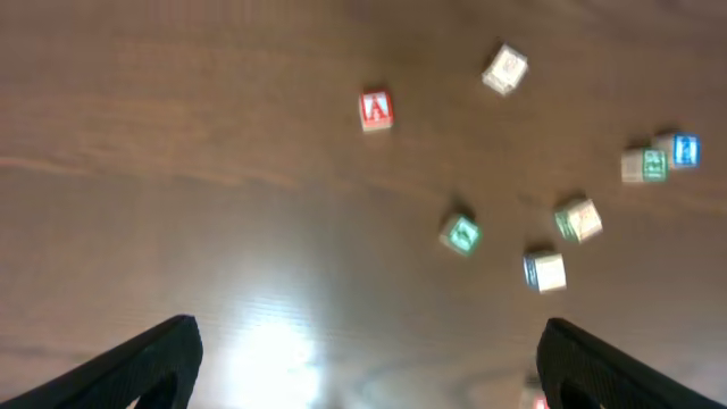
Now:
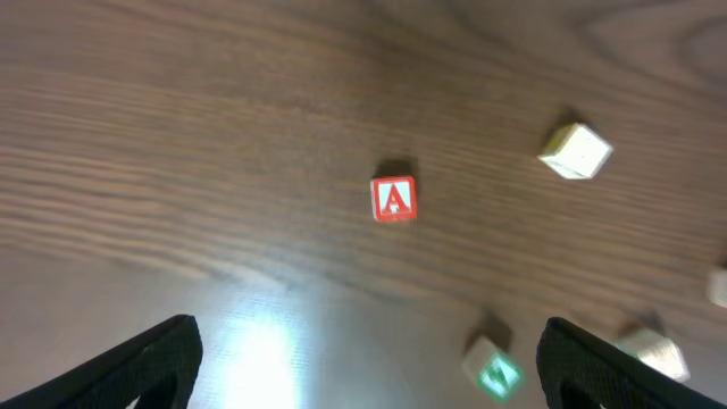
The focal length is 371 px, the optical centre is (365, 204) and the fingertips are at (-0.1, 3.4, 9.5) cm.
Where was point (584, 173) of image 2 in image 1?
[510, 80]
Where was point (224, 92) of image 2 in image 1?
[248, 45]
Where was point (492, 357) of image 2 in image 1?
[459, 221]
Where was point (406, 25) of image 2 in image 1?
out of view
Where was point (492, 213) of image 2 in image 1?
[450, 119]
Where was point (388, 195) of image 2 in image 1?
[371, 105]
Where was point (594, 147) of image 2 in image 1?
[517, 61]
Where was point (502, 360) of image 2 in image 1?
[466, 223]
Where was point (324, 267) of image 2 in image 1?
[329, 168]
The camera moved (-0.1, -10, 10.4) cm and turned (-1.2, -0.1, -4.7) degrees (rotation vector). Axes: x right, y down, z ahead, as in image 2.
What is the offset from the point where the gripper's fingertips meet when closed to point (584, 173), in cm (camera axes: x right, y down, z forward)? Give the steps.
Same point in image 1: (510, 80)
Lens distortion: small
Corrected for the turn = (510, 80) rotated by (1.2, 0.1, 4.7) degrees = (522, 84)
Parallax in y = 84 - 173 = -89 px
Pixels from centre = 84 - 204 = -120 px
Depth = (focal length * move down - pixels from centre * move ahead) / parallax = (371 * (-10) - (-120) * 10.4) / (-89) = (-3710 - (-1248)) / (-89) = -2462 / (-89) = 27.7 cm
Right of the camera = (x - centre x) * depth / focal length = (584 - 365) * 27.7 / 371 = 16.4 cm
Down from the camera = (y - centre y) * depth / focal length = (173 - 204) * 27.7 / 371 = -2.3 cm
From the fingertips = (right, down, depth) - fingertips = (16.4, -2.3, 27.7) - (-0.1, 3.4, 9.5) = (16.5, -5.7, 18.2) cm
Is that point where the fingertips would close? no
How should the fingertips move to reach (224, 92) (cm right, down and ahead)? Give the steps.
Same point in image 1: (248, 45)
Lens distortion: small
Corrected for the turn = (248, 45) rotated by (1.2, 0.1, 4.7) degrees = (261, 27)
Parallax in y = 27 - 92 = -65 px
Pixels from centre = 27 - 204 = -177 px
Depth = (focal length * move down - pixels from centre * move ahead) / parallax = (371 * (-10) - (-177) * 10.4) / (-65) = (-3710 - (-1840.8)) / (-65) = -1869.2 / (-65) = 28.8 cm
Right of the camera: about -11.1 cm
Down from the camera: about -8.8 cm
From the fingertips = (right, down, depth) - fingertips = (-11.1, -8.8, 28.8) - (-0.1, 3.4, 9.5) = (-11.0, -12.2, 19.3) cm
Is that point where the fingertips would close? no
